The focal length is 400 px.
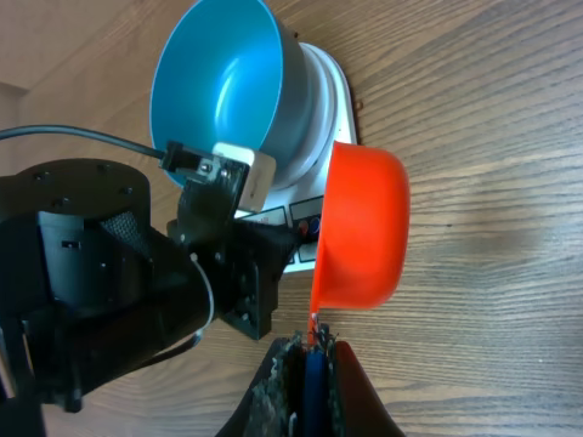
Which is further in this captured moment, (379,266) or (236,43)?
(236,43)

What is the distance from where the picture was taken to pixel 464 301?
0.285 meters

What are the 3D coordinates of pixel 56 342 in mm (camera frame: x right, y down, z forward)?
(-113, 60, 199)

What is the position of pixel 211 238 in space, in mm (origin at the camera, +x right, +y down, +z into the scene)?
(-52, 13, 268)

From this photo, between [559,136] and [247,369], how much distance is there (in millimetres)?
359

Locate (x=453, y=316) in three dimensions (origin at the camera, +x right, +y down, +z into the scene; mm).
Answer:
(123, 74, 290)

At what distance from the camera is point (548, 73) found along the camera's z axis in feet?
0.844

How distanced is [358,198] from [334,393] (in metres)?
0.068

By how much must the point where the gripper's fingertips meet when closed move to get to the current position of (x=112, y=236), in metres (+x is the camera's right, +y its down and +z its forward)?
(-0.085, -0.027, 0.084)

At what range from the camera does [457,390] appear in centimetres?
28.5

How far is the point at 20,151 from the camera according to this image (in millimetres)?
887

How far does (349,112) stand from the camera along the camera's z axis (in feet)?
1.117

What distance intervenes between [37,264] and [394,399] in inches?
10.67

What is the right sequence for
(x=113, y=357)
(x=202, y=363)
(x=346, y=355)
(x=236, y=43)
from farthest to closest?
(x=202, y=363)
(x=236, y=43)
(x=113, y=357)
(x=346, y=355)

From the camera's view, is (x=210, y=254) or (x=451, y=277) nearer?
(x=210, y=254)

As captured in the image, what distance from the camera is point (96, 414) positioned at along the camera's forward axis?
62.1 cm

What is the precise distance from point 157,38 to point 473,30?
449 millimetres

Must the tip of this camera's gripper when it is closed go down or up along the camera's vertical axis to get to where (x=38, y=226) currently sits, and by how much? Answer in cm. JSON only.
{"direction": "up", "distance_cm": 3.1}

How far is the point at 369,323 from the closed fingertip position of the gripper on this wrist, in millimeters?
254

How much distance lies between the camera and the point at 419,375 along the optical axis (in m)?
0.304

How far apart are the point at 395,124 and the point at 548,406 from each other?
0.774 ft

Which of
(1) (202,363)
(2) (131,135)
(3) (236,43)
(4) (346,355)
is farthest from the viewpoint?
(2) (131,135)

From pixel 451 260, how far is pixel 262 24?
253 mm

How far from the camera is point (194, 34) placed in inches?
14.41

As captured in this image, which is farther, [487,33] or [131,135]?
[131,135]

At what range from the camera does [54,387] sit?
0.204 metres

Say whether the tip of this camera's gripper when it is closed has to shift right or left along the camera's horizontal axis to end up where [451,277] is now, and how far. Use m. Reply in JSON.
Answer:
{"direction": "right", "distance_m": 0.115}
